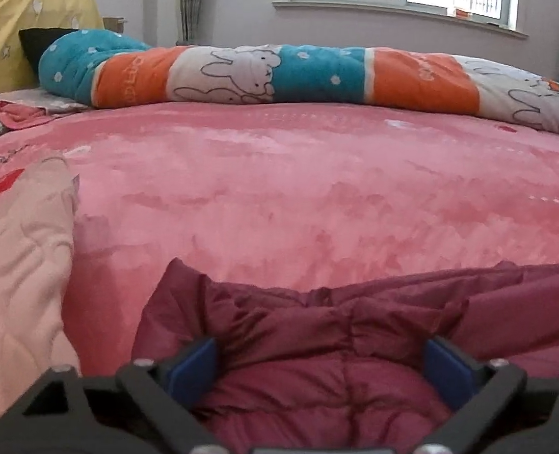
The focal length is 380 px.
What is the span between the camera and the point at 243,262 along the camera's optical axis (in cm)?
24.5

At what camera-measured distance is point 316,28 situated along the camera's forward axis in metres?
1.95

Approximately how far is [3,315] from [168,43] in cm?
233.5

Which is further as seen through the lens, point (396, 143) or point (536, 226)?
point (396, 143)

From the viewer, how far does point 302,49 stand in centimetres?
81.5

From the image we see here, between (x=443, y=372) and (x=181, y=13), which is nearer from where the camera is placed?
(x=443, y=372)

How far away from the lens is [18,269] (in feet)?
0.51

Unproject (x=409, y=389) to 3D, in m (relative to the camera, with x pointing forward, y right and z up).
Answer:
(0.132, 0.049, -0.062)

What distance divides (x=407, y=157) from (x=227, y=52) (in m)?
0.59

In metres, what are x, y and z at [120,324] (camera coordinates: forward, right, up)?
(0.200, -0.091, -0.053)

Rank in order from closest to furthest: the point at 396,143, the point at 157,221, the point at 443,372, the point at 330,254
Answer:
the point at 443,372, the point at 330,254, the point at 157,221, the point at 396,143

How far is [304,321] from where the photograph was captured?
16.0 centimetres

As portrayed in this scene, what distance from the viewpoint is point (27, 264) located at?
16.1cm

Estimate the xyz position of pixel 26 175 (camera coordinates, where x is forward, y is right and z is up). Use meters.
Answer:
(0.255, -0.202, 0.044)

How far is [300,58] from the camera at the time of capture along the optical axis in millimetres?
788

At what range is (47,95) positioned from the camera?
898 millimetres

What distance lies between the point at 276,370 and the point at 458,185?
0.28 meters

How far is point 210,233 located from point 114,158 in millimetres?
246

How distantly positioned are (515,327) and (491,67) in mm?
839

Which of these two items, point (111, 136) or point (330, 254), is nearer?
point (330, 254)

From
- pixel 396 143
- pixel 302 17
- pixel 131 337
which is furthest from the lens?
pixel 302 17

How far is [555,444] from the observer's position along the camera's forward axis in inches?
1.91

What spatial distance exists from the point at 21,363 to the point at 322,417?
0.12 metres
